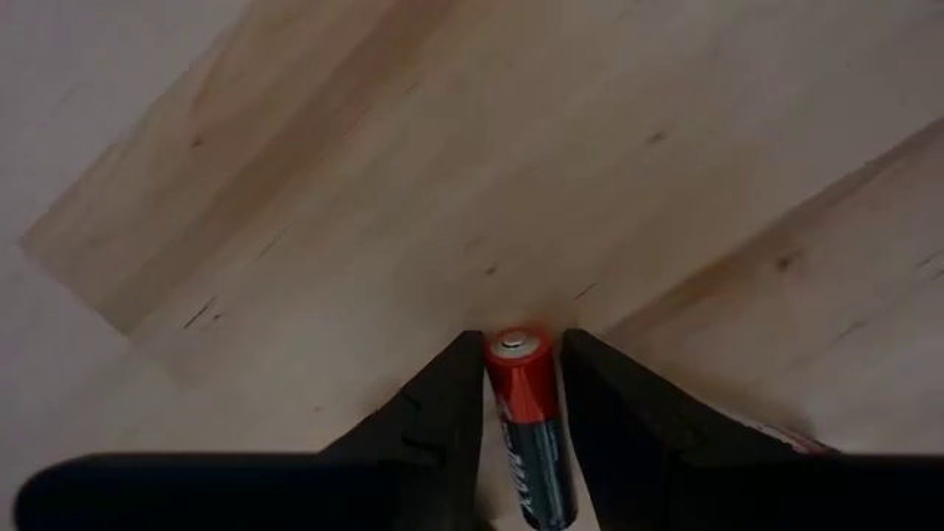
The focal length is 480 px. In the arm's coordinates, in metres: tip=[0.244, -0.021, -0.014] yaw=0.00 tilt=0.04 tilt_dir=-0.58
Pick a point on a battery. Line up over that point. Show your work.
Battery: at (528, 428)
Spot straight below the gripper: (519, 353)
Error right in the image ≈ 0.000 m
Error up in the image ≈ -0.009 m
Image right, in the arm's axes = (cos(yaw), sin(yaw)) = (cos(0.00), sin(0.00)) = (1.000, 0.000)
Image up, in the arm's axes = (-sin(yaw), cos(yaw)) = (0.000, 1.000)
Move = error right × image right + error up × image up = 0.000 × (1.000, 0.000) + (-0.009) × (0.000, 1.000) = (0.000, -0.009) m
Goal = tip + move = (0.244, -0.021) + (0.000, -0.009) = (0.244, -0.030) m
Length of the move = √(0.000² + (-0.009)²) = 0.009 m
Lined up to begin with (within 0.02 m)? 0.009 < 0.02, so yes
